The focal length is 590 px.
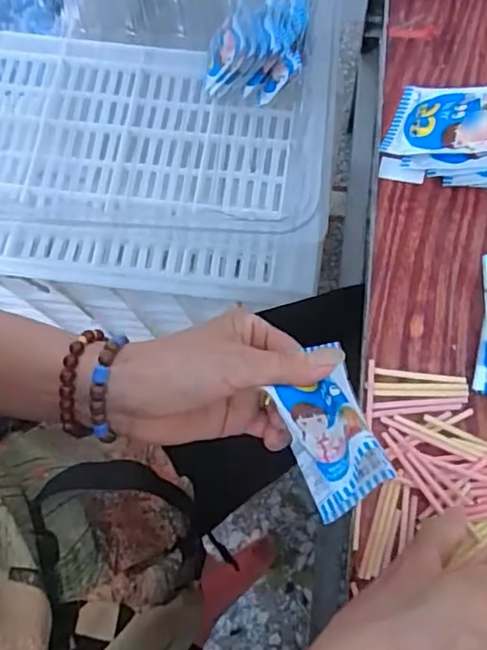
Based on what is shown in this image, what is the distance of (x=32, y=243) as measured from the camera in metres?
0.66

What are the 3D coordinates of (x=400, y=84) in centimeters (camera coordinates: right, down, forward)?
(12.0, -18.4, 43.2)

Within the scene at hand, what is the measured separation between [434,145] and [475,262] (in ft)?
0.28

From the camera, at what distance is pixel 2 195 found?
69.3 cm

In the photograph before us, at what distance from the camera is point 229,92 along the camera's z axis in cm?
68.2

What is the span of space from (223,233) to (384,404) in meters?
0.33

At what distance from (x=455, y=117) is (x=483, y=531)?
0.27m

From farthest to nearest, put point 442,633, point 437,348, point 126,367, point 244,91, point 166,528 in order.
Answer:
1. point 244,91
2. point 166,528
3. point 437,348
4. point 126,367
5. point 442,633

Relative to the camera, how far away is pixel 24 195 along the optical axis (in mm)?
694

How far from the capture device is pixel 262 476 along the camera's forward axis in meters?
0.58

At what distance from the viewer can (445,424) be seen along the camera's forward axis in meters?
0.37

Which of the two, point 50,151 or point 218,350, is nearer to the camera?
point 218,350

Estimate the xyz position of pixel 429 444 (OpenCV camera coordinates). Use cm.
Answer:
(11.7, 7.4, 36.7)

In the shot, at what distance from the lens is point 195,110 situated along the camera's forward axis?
707mm

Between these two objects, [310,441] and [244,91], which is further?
[244,91]

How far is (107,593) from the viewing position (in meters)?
0.37

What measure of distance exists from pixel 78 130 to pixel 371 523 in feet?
1.85

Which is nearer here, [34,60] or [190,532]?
[190,532]

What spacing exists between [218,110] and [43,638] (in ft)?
1.91

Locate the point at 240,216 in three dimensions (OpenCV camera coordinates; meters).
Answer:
(-0.002, -0.121, 0.647)

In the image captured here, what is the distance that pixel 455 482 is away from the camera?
13.97 inches

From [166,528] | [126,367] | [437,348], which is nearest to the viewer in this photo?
[126,367]

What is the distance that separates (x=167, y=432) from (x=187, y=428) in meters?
0.01
